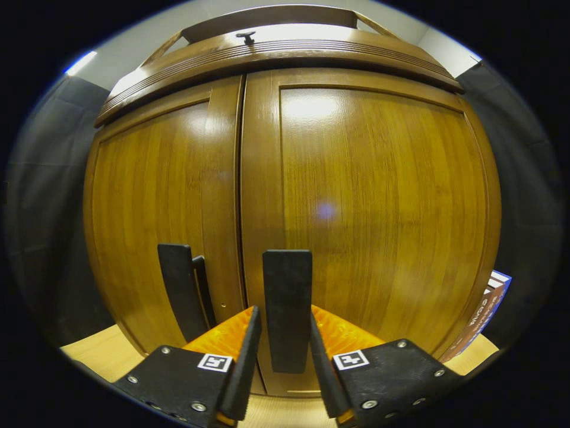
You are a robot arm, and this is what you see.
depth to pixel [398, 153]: 13.9 cm
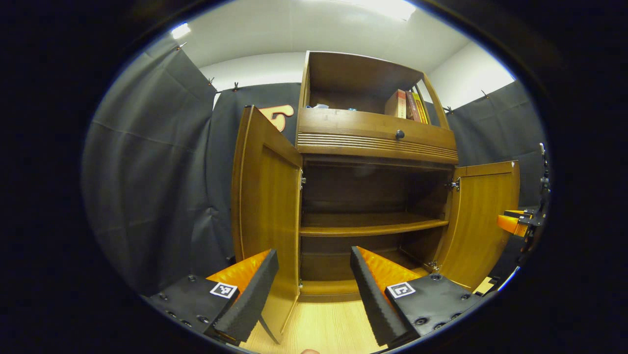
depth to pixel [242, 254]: 11.7 cm
